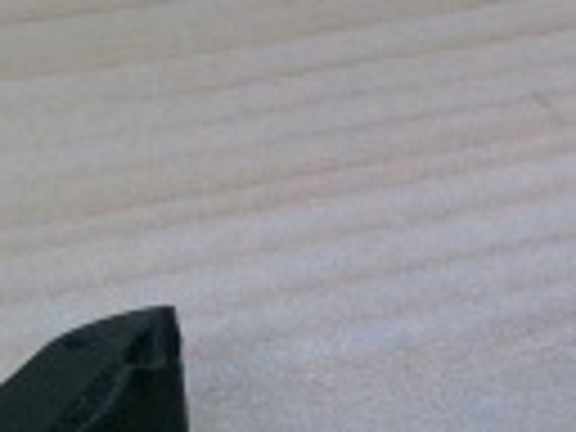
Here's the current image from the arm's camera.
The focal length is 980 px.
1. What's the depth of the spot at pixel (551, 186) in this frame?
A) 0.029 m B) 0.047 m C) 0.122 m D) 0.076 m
C
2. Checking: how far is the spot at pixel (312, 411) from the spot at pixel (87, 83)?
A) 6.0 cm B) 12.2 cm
A
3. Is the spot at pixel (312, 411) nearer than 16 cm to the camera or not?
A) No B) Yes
B
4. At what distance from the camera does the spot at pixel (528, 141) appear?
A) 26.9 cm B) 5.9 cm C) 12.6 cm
C
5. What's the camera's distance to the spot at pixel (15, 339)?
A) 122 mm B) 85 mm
A
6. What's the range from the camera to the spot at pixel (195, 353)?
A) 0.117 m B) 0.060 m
A
